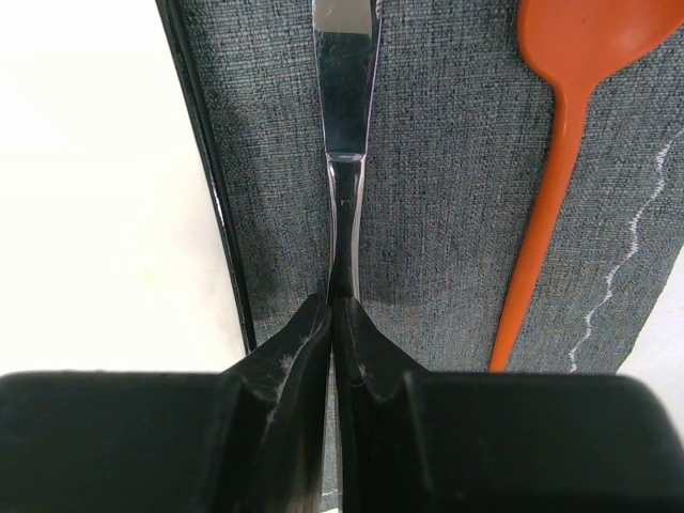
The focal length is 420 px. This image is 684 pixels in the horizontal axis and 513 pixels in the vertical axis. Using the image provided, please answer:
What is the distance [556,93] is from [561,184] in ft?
0.084

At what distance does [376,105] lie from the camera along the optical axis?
112 mm

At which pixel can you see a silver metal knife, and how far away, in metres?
[345,129], 0.112 metres

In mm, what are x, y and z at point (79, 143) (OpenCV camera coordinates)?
(-65, -27, 103)

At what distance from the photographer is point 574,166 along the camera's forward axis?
0.124 meters

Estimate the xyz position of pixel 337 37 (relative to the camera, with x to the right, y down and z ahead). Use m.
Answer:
(0.000, -0.051, 0.099)

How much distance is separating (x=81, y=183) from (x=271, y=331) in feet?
0.268

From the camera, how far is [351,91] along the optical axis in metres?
0.107

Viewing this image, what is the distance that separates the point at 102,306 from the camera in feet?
0.433

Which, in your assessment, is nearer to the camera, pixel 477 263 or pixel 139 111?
pixel 139 111

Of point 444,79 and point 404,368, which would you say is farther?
point 444,79

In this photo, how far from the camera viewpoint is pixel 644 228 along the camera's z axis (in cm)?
13.9

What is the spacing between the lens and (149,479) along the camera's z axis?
0.092ft

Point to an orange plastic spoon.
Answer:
(556, 139)

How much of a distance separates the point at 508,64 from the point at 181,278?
109mm

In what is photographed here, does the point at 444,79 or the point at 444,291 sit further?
the point at 444,291

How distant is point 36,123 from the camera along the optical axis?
100 millimetres

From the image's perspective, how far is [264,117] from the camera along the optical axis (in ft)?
0.367
